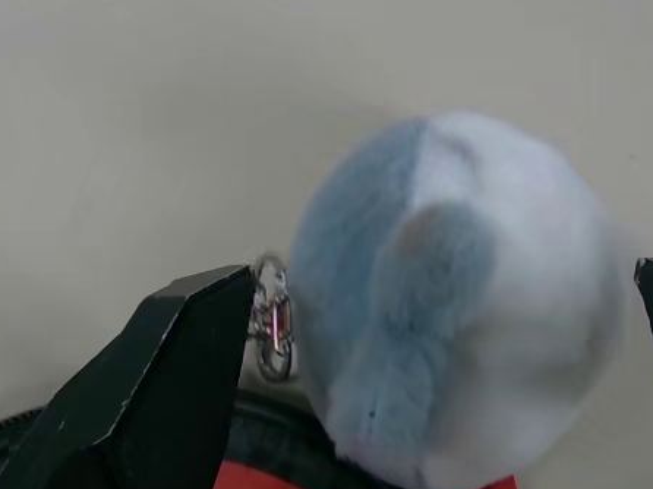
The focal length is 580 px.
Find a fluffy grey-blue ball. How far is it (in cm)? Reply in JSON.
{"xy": [457, 295], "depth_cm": 7.9}
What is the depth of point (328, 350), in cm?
9.7
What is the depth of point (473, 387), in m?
0.085
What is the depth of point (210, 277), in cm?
8.8
